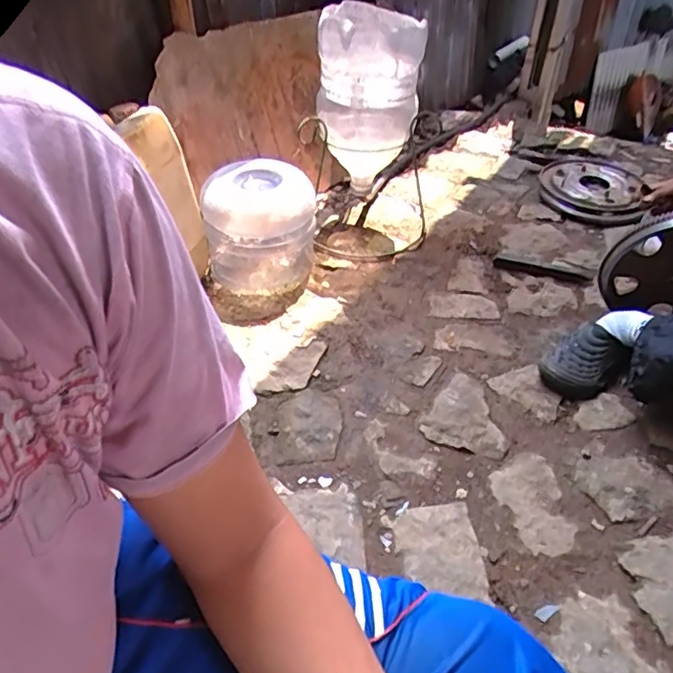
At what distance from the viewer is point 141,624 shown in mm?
431

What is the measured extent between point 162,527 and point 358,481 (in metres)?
0.639

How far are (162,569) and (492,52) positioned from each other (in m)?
2.077

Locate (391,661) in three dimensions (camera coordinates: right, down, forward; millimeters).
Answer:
(44, 265, 465)

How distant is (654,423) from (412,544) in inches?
21.23

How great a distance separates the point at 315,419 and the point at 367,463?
0.424ft

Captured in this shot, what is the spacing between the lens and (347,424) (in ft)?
3.586

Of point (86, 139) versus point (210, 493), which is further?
point (210, 493)

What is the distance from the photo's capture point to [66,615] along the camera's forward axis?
32.2cm

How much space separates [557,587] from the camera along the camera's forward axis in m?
0.870

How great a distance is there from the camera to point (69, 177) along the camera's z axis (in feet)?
0.832

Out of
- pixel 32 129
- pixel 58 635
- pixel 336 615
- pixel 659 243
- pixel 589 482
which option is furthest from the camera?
pixel 659 243

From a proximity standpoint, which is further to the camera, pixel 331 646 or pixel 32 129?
pixel 331 646

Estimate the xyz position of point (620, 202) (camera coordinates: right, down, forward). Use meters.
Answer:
(0.760, -0.359, 1.541)

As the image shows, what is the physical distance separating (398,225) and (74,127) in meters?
1.419

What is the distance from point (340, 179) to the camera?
1707mm

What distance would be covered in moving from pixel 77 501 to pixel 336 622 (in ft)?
0.714

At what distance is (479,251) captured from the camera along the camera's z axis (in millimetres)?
1502

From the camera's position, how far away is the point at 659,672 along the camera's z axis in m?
0.786

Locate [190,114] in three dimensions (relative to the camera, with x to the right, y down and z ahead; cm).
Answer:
(-33.3, -50.6, 129.3)

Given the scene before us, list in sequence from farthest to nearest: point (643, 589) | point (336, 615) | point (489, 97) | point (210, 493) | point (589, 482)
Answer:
1. point (489, 97)
2. point (589, 482)
3. point (643, 589)
4. point (336, 615)
5. point (210, 493)

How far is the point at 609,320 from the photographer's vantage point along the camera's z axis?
1182 millimetres

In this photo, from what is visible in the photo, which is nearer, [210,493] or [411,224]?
[210,493]
